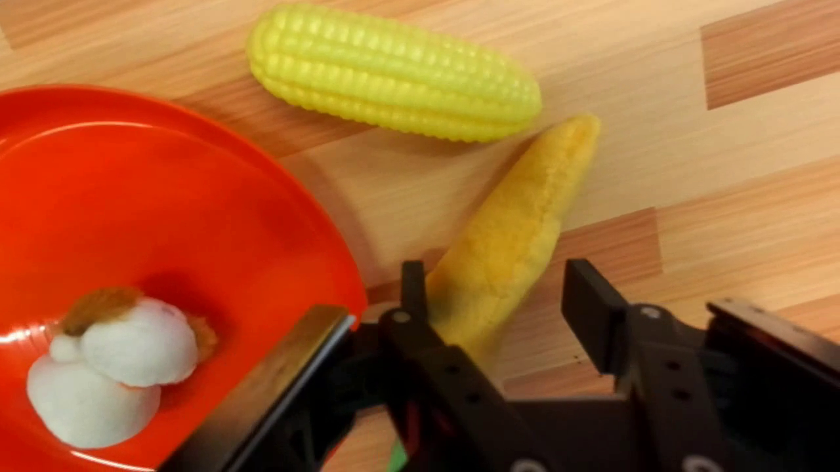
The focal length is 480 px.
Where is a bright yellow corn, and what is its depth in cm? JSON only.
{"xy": [394, 71], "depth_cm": 13.8}
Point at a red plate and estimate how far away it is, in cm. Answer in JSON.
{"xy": [196, 196], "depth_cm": 18.0}
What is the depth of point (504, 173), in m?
0.179
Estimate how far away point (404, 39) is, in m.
0.139
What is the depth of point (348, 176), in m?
0.179
